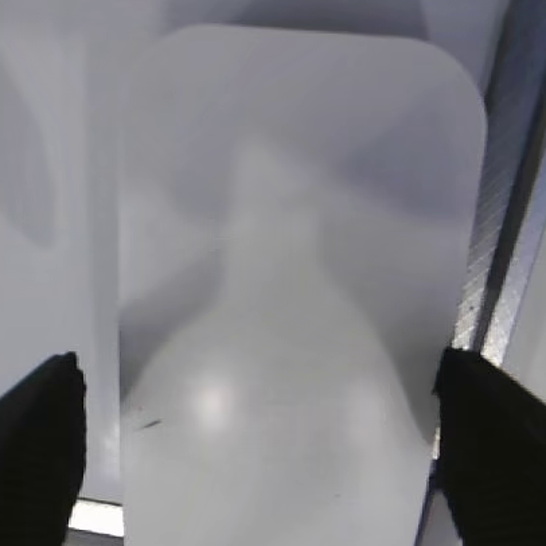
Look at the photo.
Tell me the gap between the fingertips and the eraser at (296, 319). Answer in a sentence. I estimate 1.5 cm.
